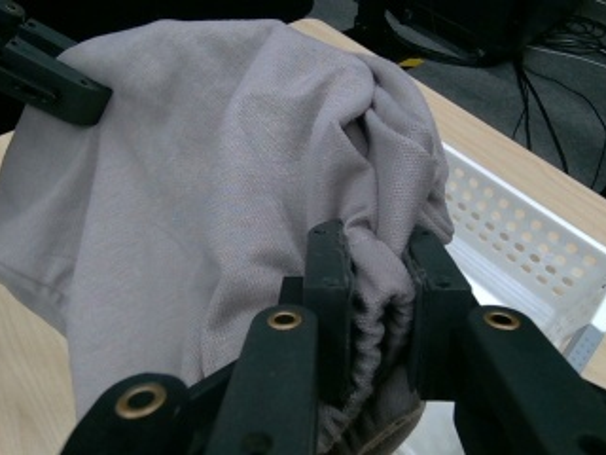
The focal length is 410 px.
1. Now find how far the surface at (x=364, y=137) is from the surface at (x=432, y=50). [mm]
1894 mm
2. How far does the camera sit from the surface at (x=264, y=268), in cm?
10.5 cm
